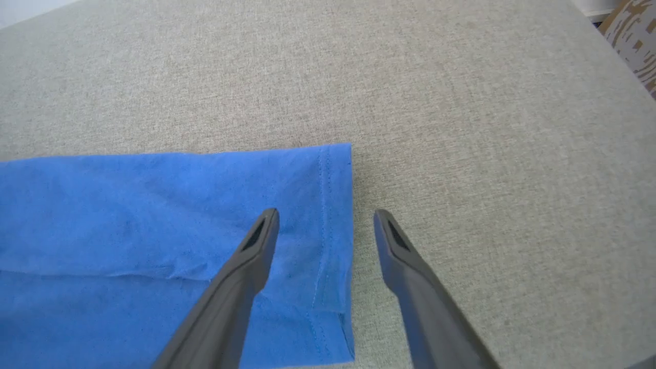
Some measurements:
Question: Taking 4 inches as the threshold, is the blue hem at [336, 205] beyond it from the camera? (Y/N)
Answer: Y.

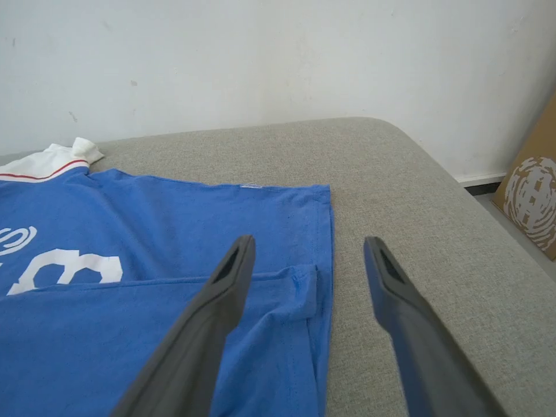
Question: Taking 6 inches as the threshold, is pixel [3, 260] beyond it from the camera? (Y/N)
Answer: Y.

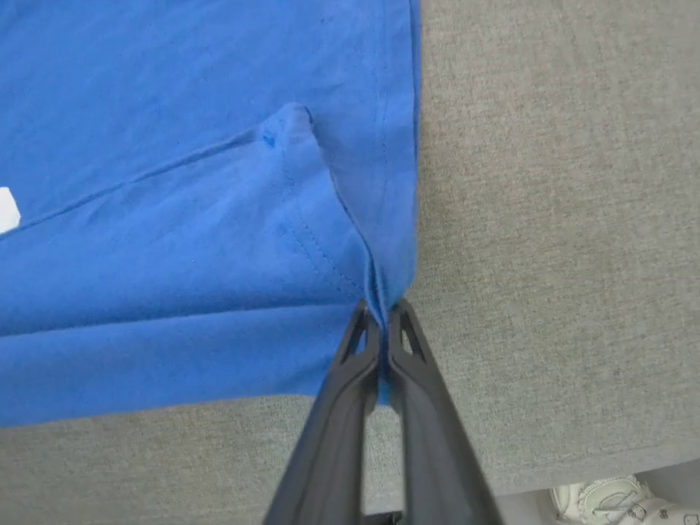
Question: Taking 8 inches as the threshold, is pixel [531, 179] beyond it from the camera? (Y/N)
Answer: N.

